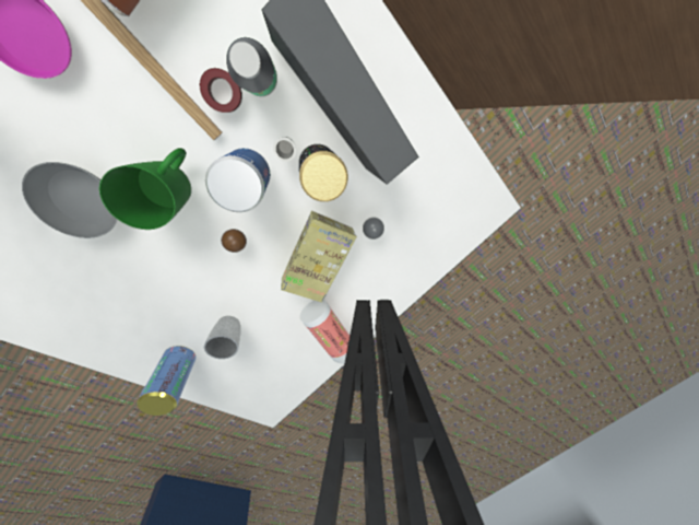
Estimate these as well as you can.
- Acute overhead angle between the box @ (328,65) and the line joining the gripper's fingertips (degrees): 51
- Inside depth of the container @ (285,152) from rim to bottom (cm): 5.1
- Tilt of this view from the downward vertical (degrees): 30
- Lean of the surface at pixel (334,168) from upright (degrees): 90
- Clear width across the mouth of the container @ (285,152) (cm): 2.6
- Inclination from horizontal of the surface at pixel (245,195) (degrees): 0
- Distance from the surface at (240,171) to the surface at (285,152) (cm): 11.8
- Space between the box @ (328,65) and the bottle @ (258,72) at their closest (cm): 1.6
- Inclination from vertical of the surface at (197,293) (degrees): 90
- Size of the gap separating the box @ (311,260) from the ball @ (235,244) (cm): 8.6
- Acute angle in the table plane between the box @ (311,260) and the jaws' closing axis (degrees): 63
